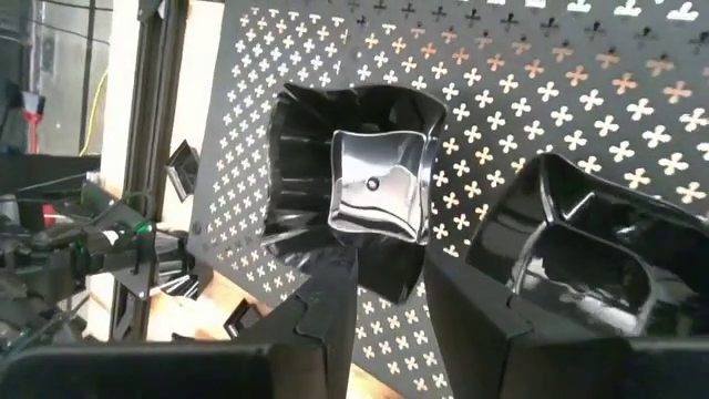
camera range to the surface at (618, 174): 0.136 meters
closest to lens, the surface at (84, 262) or the surface at (345, 133): the surface at (345, 133)
measured distance the surface at (84, 262) to the surface at (491, 98): 0.544 meters
the surface at (225, 321) depth (from camera): 0.474 meters
real distance the surface at (618, 174) to the surface at (225, 321): 0.470 meters
the surface at (69, 227) depth value: 0.470 meters
range to the surface at (491, 98): 0.156 meters
